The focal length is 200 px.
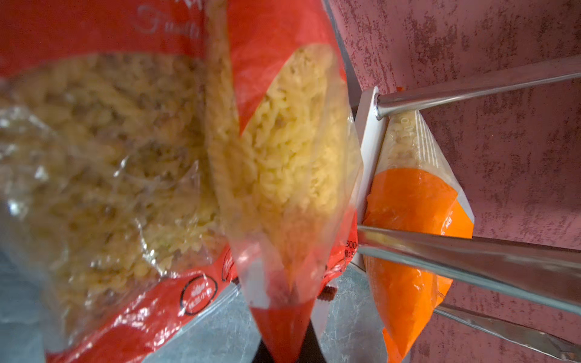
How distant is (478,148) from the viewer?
1.373 ft

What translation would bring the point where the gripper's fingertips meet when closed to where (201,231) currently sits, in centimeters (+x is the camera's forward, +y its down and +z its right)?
(2.0, -2.4, -4.8)

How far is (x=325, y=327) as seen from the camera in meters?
0.285

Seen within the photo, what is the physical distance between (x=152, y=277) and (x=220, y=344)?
10.1cm

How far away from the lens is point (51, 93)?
2.71 inches

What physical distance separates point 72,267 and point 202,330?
0.106m

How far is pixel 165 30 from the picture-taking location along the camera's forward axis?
0.091 metres

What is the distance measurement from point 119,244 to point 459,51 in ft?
1.471

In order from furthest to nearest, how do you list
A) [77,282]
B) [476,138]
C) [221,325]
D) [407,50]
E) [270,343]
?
[476,138] > [407,50] > [221,325] > [77,282] > [270,343]

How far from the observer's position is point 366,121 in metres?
0.232

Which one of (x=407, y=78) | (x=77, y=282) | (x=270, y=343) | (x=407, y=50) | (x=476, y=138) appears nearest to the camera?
(x=270, y=343)

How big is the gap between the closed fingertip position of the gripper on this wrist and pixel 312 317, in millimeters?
195

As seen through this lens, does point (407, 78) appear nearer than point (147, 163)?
No

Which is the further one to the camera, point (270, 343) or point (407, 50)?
point (407, 50)

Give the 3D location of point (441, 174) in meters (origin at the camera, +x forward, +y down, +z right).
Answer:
(0.215, -0.006, 0.161)

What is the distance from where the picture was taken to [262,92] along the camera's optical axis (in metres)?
0.087

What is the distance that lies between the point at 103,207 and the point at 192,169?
0.128 ft

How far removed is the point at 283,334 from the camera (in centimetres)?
6.8

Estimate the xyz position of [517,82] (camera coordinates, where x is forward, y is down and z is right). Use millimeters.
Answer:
(173, -78, 195)

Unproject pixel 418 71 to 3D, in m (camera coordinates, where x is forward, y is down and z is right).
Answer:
(0.352, -0.175, 0.225)

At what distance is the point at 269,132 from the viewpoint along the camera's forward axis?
8.9 cm

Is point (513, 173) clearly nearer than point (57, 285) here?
No

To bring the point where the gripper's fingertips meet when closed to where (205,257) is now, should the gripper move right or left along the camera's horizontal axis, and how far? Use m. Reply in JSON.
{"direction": "left", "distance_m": 0.048}

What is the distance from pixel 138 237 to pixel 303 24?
4.64 inches

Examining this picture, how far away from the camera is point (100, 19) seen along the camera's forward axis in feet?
0.249

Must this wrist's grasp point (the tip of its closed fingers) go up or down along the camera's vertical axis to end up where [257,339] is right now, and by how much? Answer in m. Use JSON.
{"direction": "down", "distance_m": 0.091}

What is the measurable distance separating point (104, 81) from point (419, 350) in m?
0.998
